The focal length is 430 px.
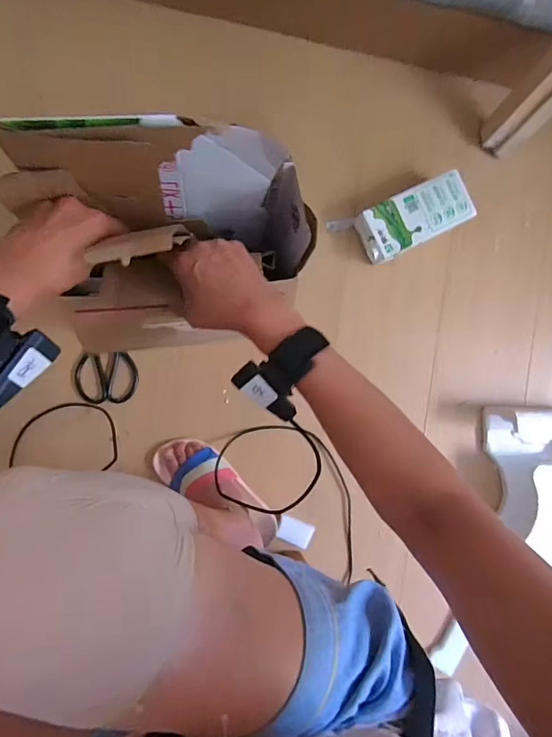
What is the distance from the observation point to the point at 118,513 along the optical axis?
0.900 feet

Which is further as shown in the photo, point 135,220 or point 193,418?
point 193,418

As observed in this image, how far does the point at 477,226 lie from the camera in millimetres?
845

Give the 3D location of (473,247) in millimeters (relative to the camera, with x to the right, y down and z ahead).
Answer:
(389, -237, 845)

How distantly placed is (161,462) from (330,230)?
20.29 inches

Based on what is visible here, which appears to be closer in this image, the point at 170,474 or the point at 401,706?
the point at 401,706

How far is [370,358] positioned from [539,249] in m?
0.410

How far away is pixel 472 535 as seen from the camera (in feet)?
0.967

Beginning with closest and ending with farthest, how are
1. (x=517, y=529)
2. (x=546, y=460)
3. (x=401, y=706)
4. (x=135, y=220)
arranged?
(x=401, y=706) < (x=135, y=220) < (x=517, y=529) < (x=546, y=460)

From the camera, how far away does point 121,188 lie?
15.50 inches

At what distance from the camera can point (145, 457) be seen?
754mm

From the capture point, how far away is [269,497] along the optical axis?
76.9cm

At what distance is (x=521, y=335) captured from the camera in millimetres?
841

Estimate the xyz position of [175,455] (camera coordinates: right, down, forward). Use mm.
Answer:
(-169, 147, 725)

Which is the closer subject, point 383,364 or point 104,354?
point 104,354

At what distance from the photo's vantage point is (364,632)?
1.306 ft

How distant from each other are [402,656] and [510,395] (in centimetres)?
59.2

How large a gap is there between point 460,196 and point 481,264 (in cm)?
14.5

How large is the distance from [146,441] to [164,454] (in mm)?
51

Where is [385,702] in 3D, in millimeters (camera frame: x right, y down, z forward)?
(94, 285, 368)

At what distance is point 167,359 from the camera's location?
2.442 feet

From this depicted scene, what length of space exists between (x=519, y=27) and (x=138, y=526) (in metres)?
0.930

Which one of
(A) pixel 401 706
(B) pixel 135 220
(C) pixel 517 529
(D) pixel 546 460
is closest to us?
(A) pixel 401 706
